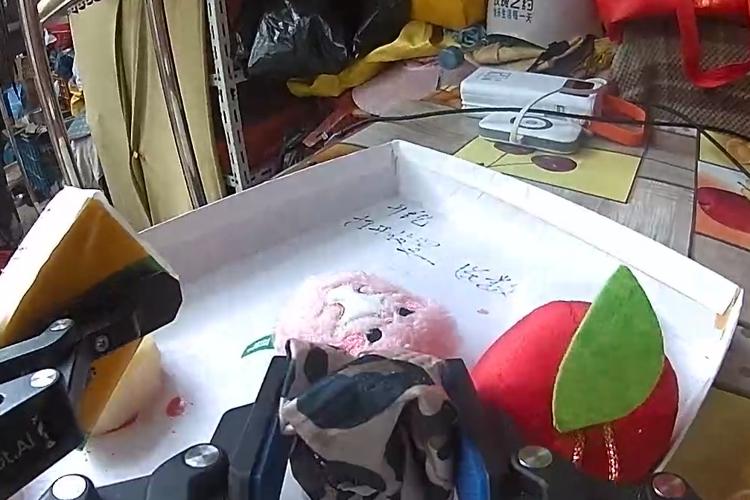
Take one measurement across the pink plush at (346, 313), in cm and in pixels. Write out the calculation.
Real span ≈ 6.8 cm
Edges: (283, 312), (450, 316)
Apparent span = √((450 − 283)² + (316 − 312)²) = 167 px
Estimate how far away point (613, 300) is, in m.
0.10
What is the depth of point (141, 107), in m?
1.19
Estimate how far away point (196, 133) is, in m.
0.99
